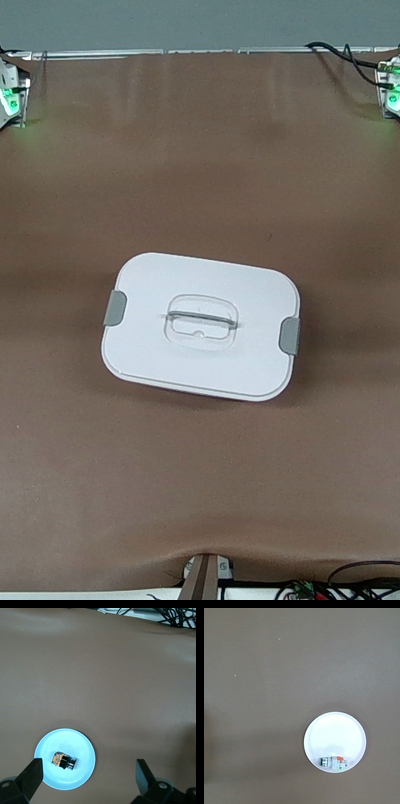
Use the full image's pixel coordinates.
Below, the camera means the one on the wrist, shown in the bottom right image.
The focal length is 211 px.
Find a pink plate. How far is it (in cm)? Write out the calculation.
Position in the image: (334, 739)
Edge pixels: (304, 742), (365, 742)
Size in pixels = 365 - 304 = 61 px
Actual size ≈ 18.6 cm
Distance from the camera = focal length * actual size / size in pixels = 211 * 18.6 / 61 = 64.3 cm
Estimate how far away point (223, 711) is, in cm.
63.6
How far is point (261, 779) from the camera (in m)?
0.667
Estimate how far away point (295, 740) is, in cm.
64.5
